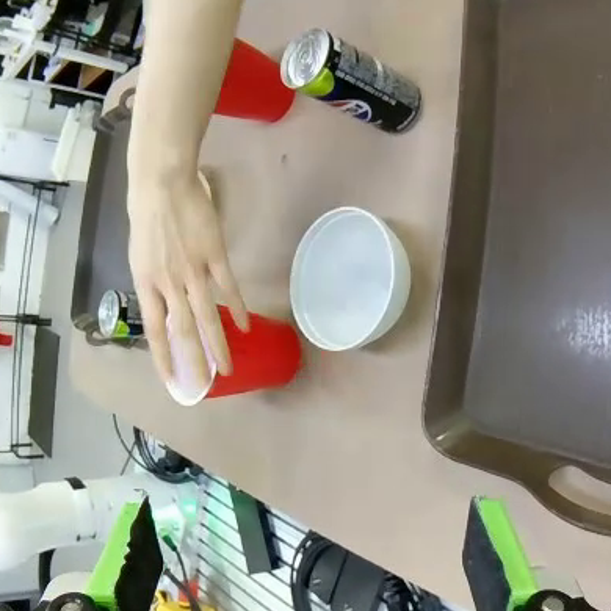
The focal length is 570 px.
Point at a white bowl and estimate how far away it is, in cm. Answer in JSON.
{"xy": [350, 279], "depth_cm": 48.7}
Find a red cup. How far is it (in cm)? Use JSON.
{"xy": [253, 94], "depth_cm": 52.6}
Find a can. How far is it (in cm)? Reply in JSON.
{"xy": [325, 68], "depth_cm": 36.5}
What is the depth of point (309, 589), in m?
0.710
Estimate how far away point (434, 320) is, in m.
0.392
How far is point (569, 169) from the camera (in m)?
0.341
